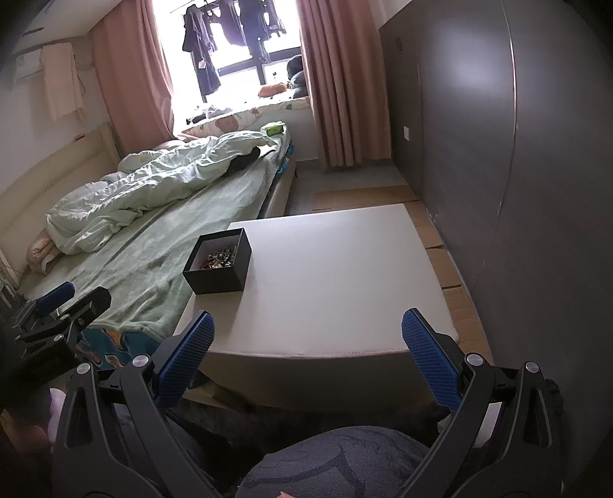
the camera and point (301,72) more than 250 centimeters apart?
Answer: no
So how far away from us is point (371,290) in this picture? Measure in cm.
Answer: 35.8 centimeters
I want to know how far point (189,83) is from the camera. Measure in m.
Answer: 2.030 meters
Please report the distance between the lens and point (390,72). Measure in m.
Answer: 1.294 meters
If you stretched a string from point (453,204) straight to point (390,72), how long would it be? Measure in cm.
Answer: 115.3 centimeters
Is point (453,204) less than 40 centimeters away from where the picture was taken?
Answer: no
